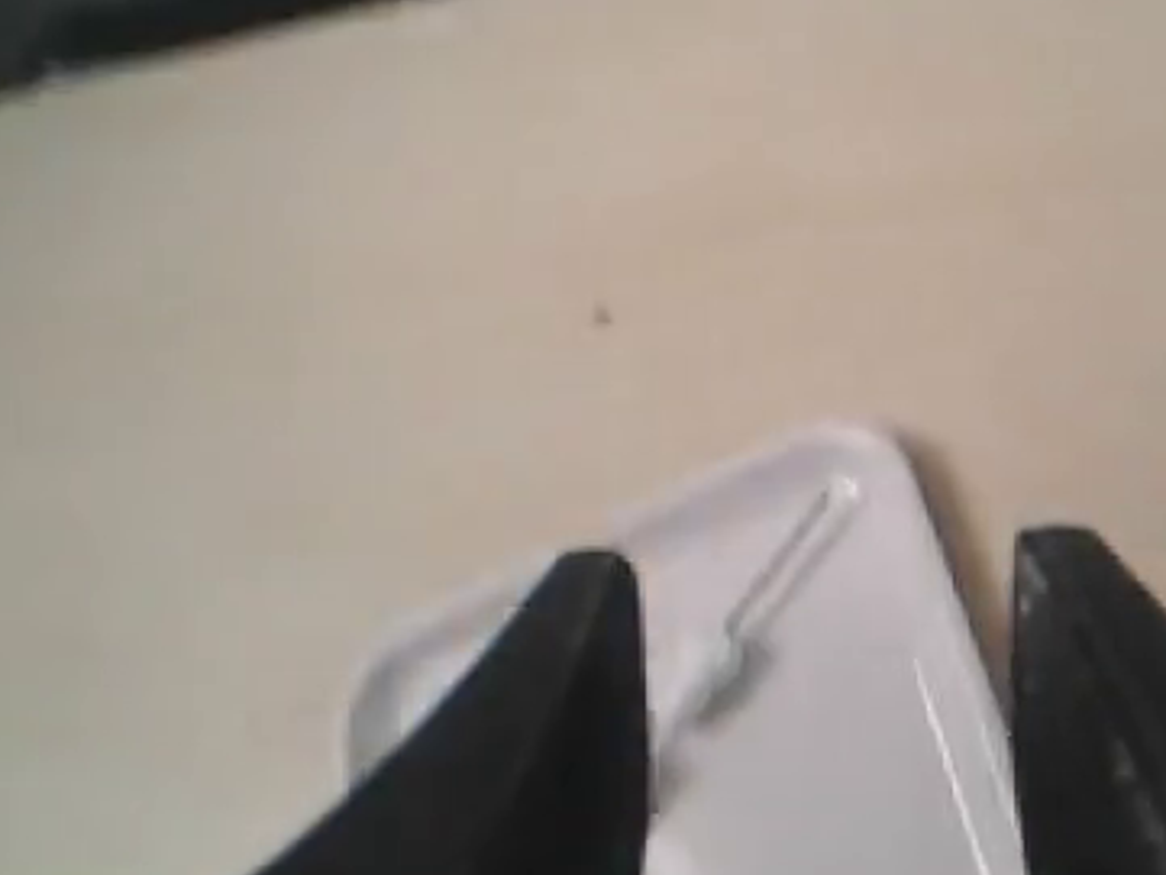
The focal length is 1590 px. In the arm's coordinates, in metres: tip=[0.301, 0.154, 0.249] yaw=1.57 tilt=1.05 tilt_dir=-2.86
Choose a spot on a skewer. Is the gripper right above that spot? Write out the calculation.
Skewer: pixel (789, 556)
Where the gripper would land: below the image
Offset right in the image ≈ -0.132 m
Offset up in the image ≈ 0.148 m
Image right, in the arm's axes = (cos(yaw), sin(yaw)) = (cos(1.57), sin(1.57)) = (0.001, 1.000)
Image up, in the arm's axes = (-sin(yaw), cos(yaw)) = (-1.000, 0.001)
Move = offset right × image right + offset up × image up = -0.132 × (0.001, 1.000) + 0.148 × (-1.000, 0.001) = (-0.148, -0.132) m
Goal = tip + move = (0.301, 0.154) + (-0.148, -0.132) = (0.153, 0.022) m
Length of the move = √((-0.148)² + (-0.132)²) = 0.198 m
Lined up (within 0.02 m)? 0.198 ≥ 0.02, so no
